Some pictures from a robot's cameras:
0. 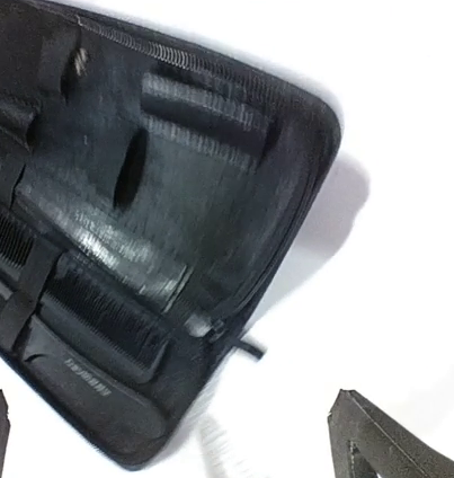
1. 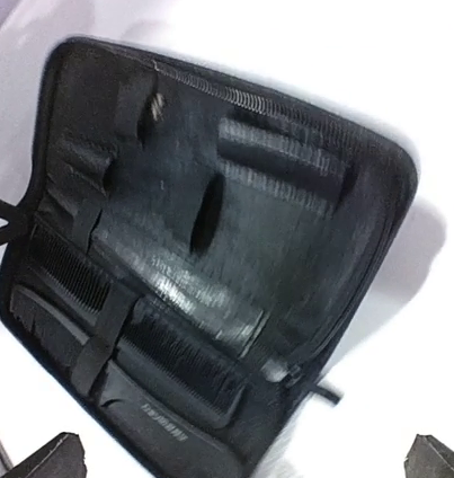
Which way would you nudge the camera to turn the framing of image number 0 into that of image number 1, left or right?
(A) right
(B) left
B
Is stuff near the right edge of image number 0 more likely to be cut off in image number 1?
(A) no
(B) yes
B
